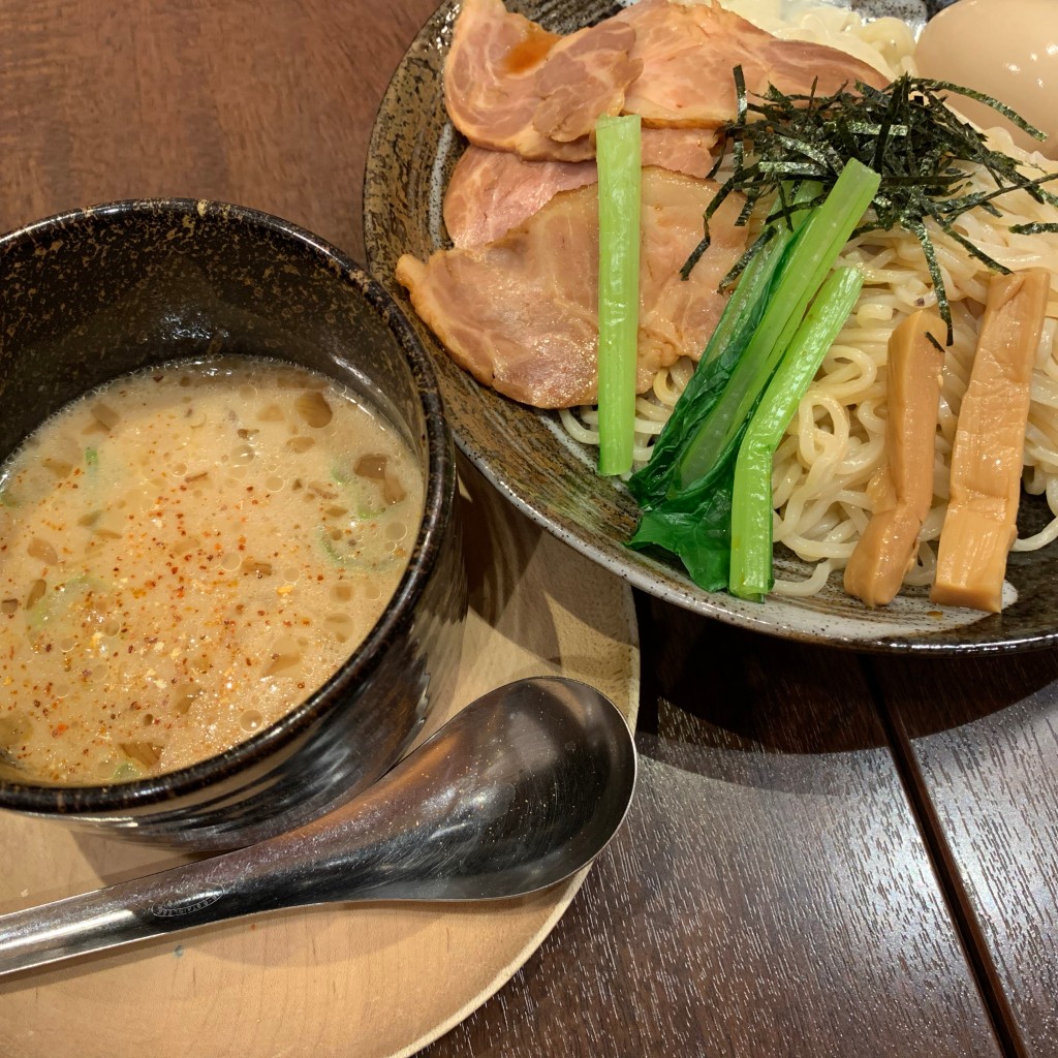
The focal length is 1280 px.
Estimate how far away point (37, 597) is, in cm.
20.2
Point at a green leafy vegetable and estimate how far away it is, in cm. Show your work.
Position in the image: (740, 385)
Edges: (663, 547), (853, 160)
Span in pixels = sqrt((853 - 663)^2 + (547 - 160)^2) = 431 px
Actual span ≈ 8.9 cm
Distance from the camera = focal length * actual span / span in pixels = 1280 * 8.9 / 431 = 26.4 cm
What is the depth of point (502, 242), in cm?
28.4
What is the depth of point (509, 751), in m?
0.214
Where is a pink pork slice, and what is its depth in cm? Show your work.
Position in the image: (556, 291)
Edges: (432, 329), (743, 244)
Span in pixels = sqrt((743 - 432)^2 + (329 - 244)^2) = 322 px
Actual span ≈ 7.0 cm
Distance from the camera = focal length * actual span / span in pixels = 1280 * 7.0 / 322 = 27.8 cm
